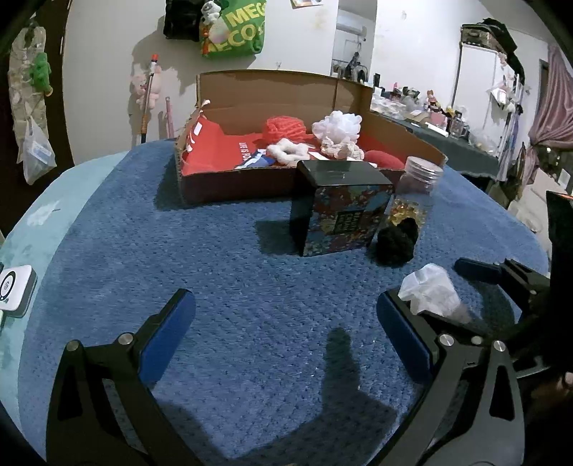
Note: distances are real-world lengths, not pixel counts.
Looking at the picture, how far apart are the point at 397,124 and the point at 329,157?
0.16 meters

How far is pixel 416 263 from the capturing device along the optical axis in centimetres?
17.6

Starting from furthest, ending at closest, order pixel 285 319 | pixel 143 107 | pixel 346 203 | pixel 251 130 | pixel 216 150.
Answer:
pixel 143 107
pixel 251 130
pixel 216 150
pixel 346 203
pixel 285 319

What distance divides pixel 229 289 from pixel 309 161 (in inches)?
4.28

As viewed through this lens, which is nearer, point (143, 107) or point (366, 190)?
point (366, 190)

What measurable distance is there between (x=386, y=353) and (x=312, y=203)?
10.9 cm

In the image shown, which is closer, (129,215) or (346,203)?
(346,203)

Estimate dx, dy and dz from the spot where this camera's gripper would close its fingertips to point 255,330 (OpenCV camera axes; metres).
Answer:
(-0.017, 0.025, -0.010)

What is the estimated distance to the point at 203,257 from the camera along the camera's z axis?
0.16 metres

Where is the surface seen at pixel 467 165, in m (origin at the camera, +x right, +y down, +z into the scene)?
(1.114, -0.388, 0.958)

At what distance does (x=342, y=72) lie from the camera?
44.06 inches

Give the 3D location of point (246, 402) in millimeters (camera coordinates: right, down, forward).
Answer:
(-19, 88, 86)

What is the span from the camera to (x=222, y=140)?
363mm

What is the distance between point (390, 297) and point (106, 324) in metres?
0.17

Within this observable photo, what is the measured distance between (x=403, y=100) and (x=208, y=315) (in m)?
1.45

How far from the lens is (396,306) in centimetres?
8.8

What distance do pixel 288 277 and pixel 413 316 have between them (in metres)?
0.09

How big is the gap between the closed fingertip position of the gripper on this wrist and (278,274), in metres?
0.03

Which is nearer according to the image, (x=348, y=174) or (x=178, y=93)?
(x=348, y=174)

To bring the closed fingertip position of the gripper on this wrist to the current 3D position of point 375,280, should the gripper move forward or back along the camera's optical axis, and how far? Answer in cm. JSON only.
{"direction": "forward", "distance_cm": 2.8}

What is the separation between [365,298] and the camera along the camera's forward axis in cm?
14.6

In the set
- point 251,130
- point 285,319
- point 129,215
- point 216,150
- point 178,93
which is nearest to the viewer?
point 285,319

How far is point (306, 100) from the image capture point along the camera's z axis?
1.324 feet

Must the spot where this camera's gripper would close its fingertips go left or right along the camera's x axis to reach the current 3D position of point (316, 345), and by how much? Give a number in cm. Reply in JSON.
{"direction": "right", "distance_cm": 1.9}

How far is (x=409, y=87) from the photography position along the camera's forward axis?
4.083 feet

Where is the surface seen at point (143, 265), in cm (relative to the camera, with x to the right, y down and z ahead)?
(-11.1, 2.8, 14.7)

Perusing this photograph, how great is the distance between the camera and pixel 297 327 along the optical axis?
4.91 inches
